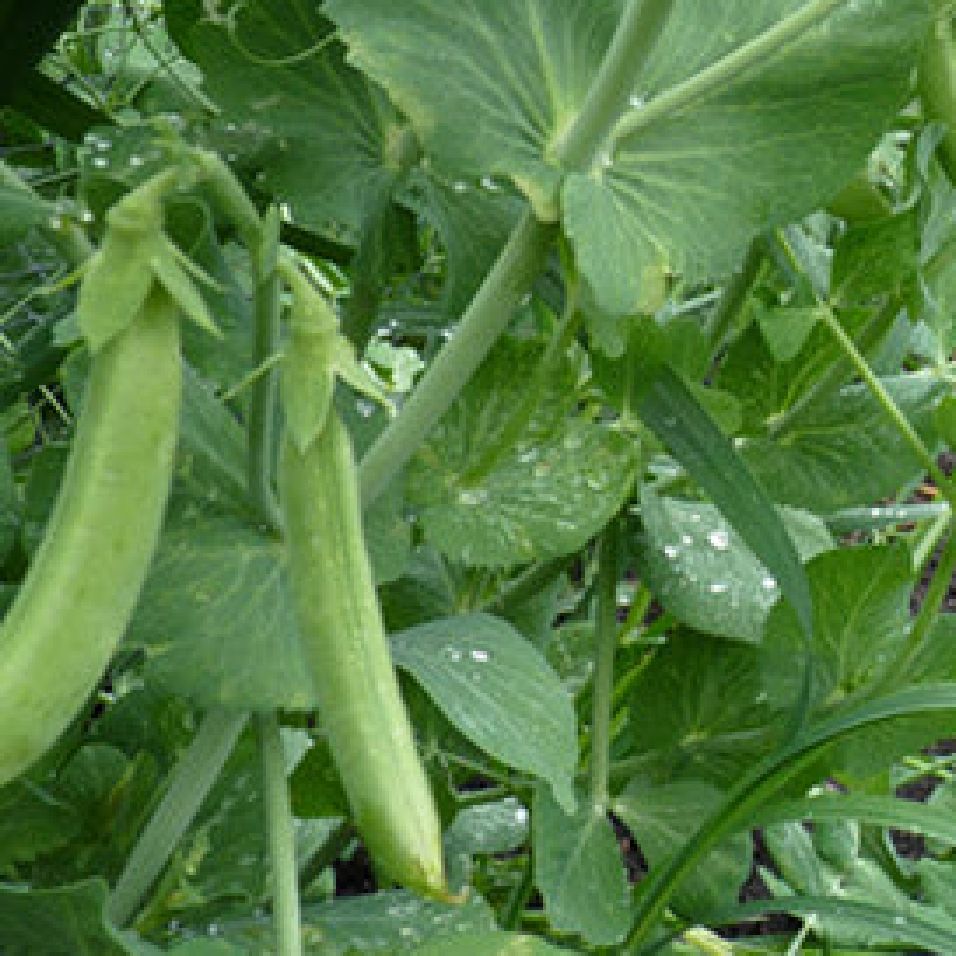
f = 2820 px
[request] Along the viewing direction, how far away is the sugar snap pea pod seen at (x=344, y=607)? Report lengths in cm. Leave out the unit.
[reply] 35.9
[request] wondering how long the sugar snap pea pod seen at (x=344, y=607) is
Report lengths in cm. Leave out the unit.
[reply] 7.9
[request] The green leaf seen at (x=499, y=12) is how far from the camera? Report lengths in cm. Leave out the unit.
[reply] 42.7
